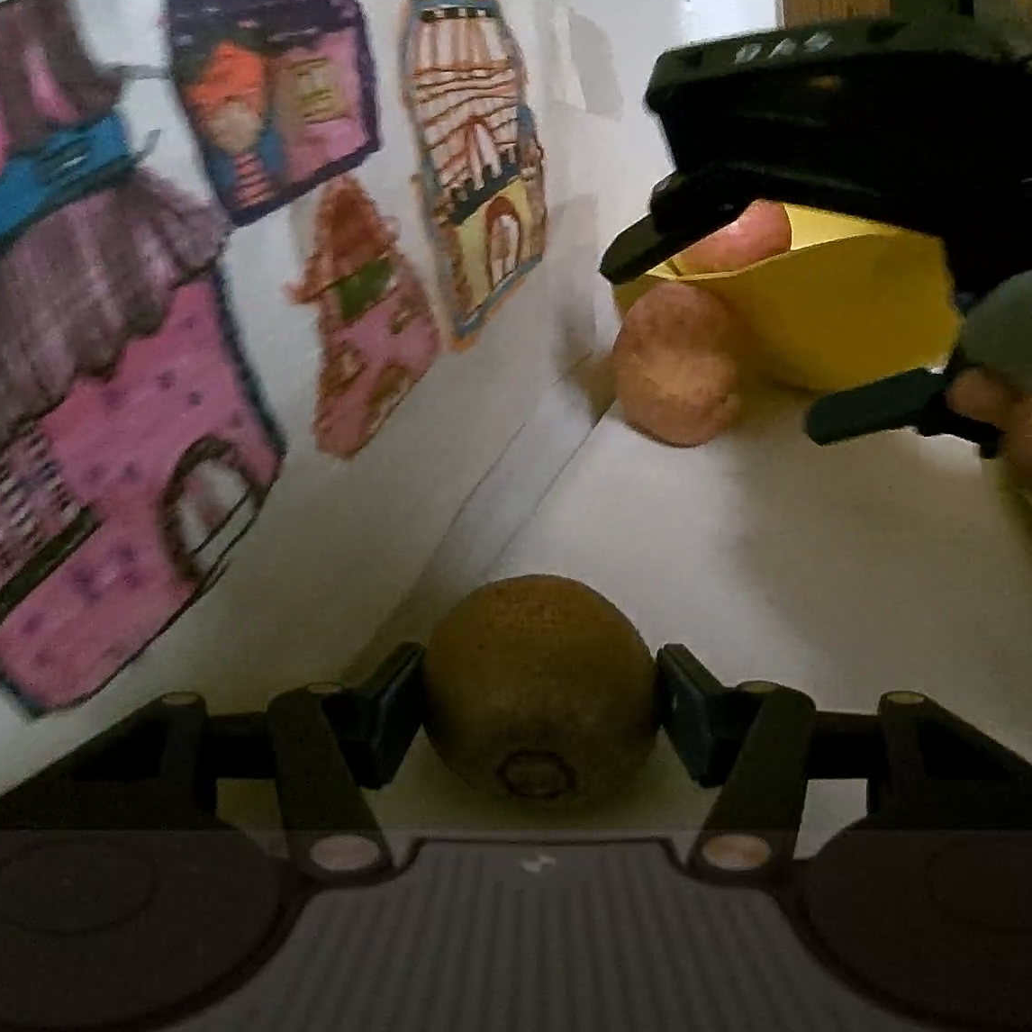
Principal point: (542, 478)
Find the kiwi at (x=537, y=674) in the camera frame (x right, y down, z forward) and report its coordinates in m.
(0.000, 0.033, 0.121)

